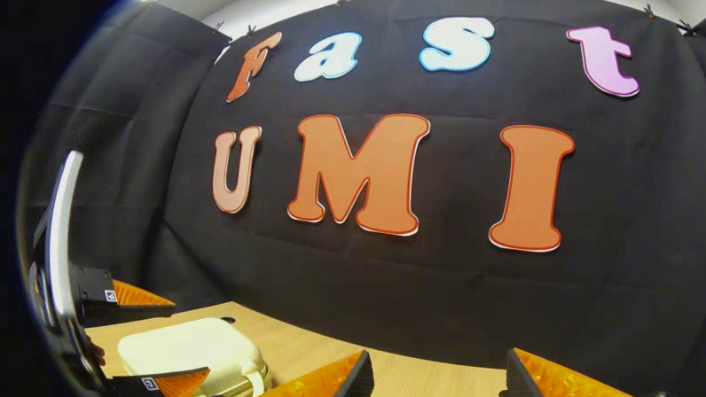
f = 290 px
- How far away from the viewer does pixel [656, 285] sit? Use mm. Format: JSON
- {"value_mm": 337}
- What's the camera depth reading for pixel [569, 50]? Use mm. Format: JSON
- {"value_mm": 458}
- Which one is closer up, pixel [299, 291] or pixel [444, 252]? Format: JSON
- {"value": "pixel [444, 252]"}
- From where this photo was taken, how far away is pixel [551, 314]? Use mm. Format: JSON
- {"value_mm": 474}
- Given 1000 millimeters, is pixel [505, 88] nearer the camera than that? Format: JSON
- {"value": true}
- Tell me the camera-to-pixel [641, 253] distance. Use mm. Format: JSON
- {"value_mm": 371}
